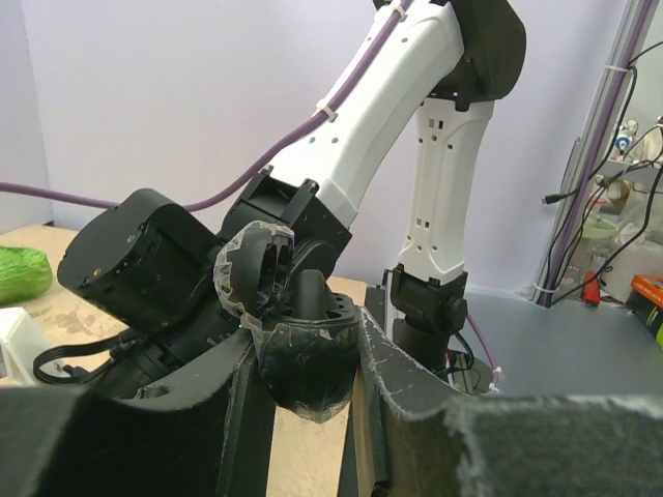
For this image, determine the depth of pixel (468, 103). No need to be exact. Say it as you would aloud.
Thirty-six centimetres

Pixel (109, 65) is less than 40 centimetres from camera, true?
No

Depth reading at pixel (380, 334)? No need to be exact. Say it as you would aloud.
Eleven centimetres

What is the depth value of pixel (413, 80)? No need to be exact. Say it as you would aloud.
Thirty centimetres

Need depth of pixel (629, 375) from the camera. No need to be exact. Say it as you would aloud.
Fifty-eight centimetres

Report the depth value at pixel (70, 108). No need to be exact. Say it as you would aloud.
Seventy-eight centimetres

